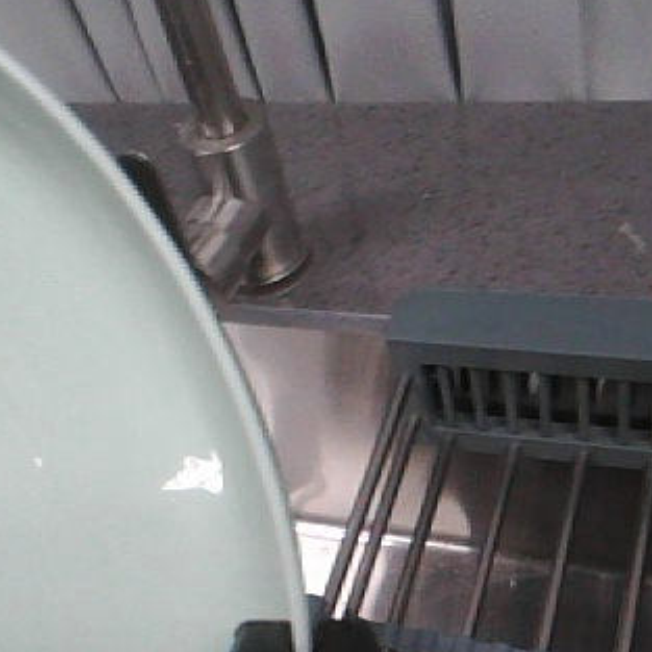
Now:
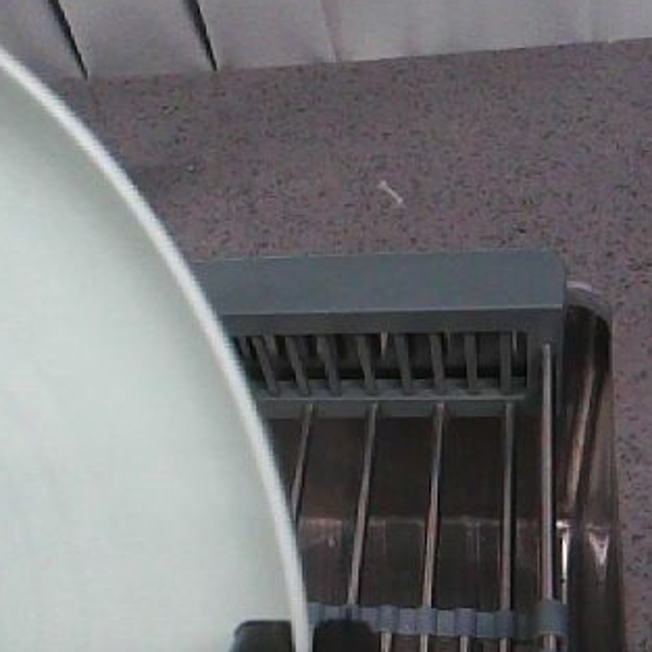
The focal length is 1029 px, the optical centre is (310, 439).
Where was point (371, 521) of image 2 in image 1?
[569, 569]
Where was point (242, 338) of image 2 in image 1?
[457, 369]
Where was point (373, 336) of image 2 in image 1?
[592, 381]
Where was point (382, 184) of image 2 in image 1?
[623, 227]
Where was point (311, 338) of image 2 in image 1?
[525, 376]
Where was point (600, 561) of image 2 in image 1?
out of view
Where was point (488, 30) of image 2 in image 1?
out of view
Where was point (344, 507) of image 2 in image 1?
[544, 549]
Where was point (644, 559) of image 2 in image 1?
out of view
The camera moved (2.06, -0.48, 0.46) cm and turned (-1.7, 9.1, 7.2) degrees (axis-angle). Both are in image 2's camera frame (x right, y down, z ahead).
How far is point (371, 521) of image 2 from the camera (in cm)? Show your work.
In image 1: (569, 569)
Lens distortion: small
Corrected for the turn = (569, 569) rotated by (1.7, -9.1, -7.2) degrees = (412, 513)
Disparity in x = 412 − 371 = 41 px
Pixels from centre = 412 − 310 = 102 px
Depth = (focal length × move right − pixels from centre × move ahead) ÷ disparity = (1029 × 2.06 − 102 × 0.46) ÷ 41 = (2119.74 − 46.92) ÷ 41 = 2072.82 ÷ 41 = 50.6 cm
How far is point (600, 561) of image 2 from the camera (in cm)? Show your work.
In image 1: out of view, so can't triangulate
Estimated depth ≈ 39.6 cm
